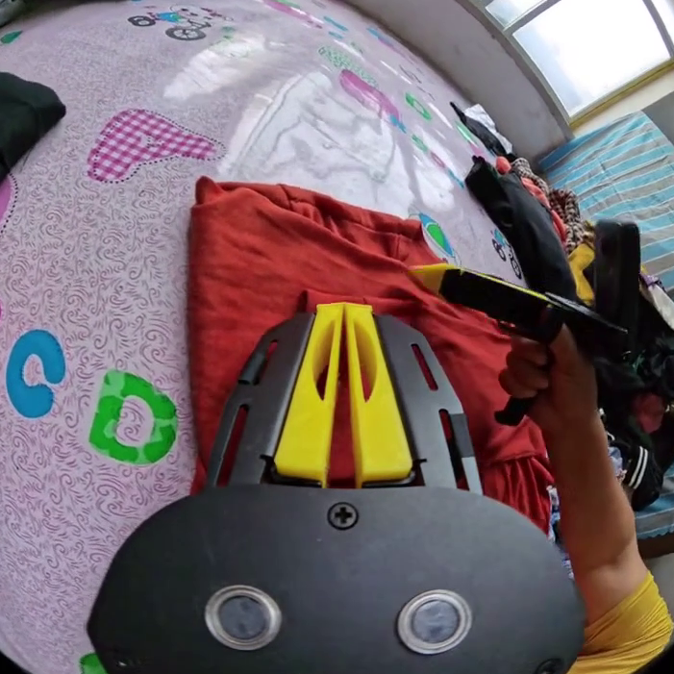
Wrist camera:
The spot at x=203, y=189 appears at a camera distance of 16.3 cm.
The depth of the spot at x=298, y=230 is 22.1 cm.
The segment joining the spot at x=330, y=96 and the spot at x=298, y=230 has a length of 35.4 cm.
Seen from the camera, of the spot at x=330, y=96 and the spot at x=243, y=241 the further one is the spot at x=330, y=96.
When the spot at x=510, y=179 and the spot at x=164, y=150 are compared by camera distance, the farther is the spot at x=510, y=179.
